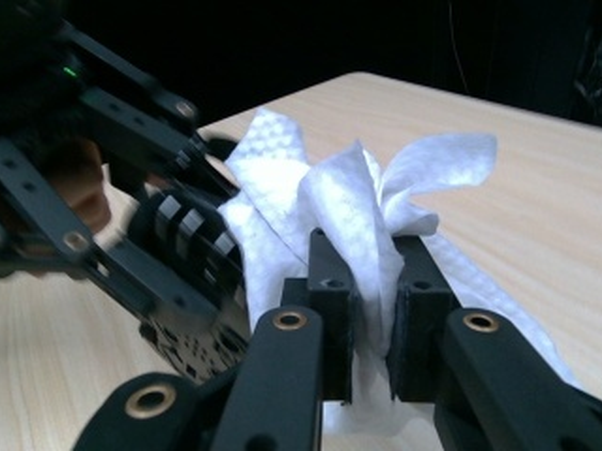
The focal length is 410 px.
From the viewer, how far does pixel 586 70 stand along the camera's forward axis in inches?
56.97

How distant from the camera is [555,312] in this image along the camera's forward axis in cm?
23.1

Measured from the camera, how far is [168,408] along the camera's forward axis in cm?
5.2

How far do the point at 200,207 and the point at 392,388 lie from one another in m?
0.078

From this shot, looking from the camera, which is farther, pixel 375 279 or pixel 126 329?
pixel 126 329

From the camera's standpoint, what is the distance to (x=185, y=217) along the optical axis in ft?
0.410

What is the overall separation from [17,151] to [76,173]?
44mm

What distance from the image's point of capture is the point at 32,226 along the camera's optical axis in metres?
0.128

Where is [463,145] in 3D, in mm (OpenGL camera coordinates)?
(40, 20, -98)

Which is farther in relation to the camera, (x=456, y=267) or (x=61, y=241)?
(x=61, y=241)

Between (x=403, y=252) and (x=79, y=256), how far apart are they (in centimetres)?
9.6

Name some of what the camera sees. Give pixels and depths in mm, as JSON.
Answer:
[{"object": "crumpled white wipe", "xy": [345, 200], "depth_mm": 88}]

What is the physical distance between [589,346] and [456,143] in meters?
0.184

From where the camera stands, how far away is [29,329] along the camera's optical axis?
28.5cm

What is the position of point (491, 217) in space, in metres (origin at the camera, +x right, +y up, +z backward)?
(0.148, 0.007, -0.310)

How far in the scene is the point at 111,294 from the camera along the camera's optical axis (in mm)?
134

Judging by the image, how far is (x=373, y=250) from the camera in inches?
3.28

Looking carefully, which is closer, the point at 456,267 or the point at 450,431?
the point at 450,431
